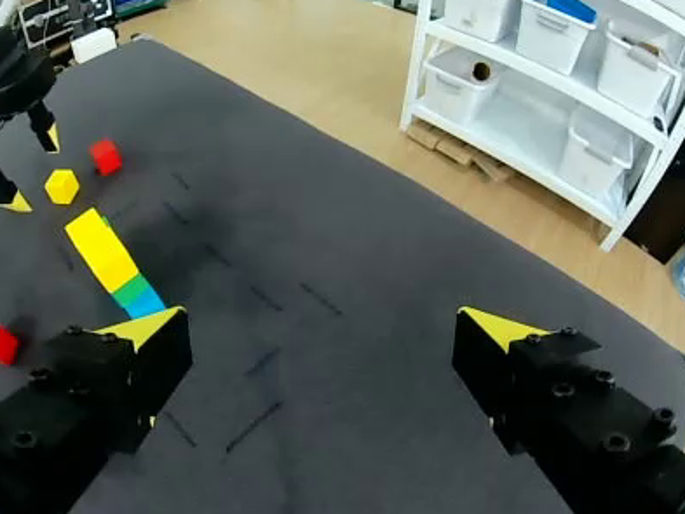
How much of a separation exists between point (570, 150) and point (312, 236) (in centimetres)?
124.5

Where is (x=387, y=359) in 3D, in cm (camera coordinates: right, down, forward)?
(3.6, 8.4, 28.8)

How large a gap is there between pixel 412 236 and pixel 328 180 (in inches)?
4.53

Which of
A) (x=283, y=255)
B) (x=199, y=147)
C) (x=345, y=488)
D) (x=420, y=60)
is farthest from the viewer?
(x=420, y=60)

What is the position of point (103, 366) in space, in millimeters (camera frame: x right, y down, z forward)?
(-51, 27, 67)

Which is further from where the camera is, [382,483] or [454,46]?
[454,46]

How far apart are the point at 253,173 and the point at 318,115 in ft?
4.467

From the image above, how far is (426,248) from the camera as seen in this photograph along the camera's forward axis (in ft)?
1.166

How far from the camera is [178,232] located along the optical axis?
349 mm

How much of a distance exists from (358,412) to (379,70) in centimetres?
207.2

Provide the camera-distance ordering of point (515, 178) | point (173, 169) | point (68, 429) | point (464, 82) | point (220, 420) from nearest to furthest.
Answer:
point (68, 429) → point (220, 420) → point (173, 169) → point (464, 82) → point (515, 178)

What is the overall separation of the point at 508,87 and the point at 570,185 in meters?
0.617

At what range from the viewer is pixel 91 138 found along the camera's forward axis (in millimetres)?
429

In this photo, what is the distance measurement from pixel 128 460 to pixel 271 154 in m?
0.364

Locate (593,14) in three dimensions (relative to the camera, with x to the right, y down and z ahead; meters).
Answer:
(0.922, -0.805, 0.874)

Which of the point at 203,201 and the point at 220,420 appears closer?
the point at 220,420

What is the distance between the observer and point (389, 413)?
10.31 inches

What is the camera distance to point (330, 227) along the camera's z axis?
1.201 feet

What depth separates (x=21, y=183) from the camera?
36.8cm

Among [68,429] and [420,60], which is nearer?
[68,429]

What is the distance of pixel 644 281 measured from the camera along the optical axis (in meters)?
1.118

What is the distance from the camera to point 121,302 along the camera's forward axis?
25.3 centimetres

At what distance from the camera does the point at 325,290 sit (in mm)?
324
